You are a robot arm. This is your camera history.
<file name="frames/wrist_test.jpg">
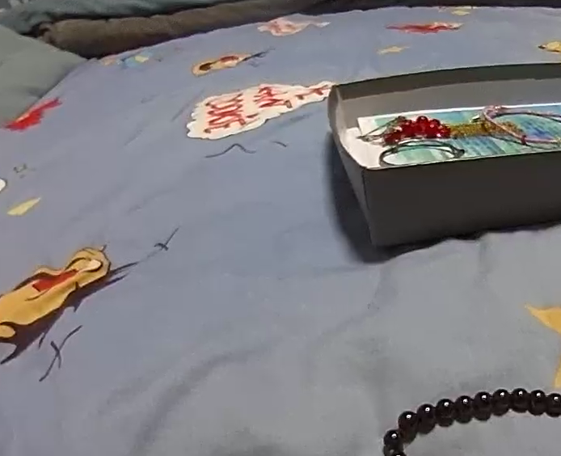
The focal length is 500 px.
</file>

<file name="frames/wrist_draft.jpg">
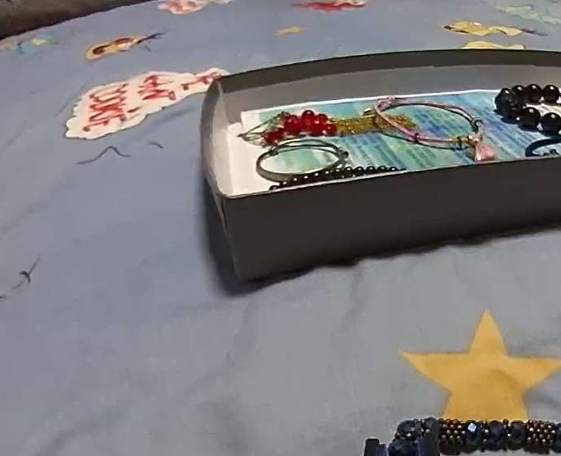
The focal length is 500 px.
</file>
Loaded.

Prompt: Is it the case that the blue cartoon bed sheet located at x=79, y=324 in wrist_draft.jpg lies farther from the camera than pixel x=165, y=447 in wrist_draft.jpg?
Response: yes

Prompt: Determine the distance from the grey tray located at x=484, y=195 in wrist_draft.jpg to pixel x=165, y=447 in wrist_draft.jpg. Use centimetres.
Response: 14.8

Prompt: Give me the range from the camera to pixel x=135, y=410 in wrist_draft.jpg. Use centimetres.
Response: 13.9

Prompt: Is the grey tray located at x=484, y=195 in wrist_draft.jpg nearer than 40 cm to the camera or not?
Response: yes

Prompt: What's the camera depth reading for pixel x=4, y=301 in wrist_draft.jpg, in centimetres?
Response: 20.3

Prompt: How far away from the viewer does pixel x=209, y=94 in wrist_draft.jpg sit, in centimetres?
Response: 31.3

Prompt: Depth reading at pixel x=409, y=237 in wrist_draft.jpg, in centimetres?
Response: 19.1

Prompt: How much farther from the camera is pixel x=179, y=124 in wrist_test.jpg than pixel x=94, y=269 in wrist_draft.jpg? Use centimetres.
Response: 24.0

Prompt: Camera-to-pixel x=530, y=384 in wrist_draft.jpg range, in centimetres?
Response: 13.4

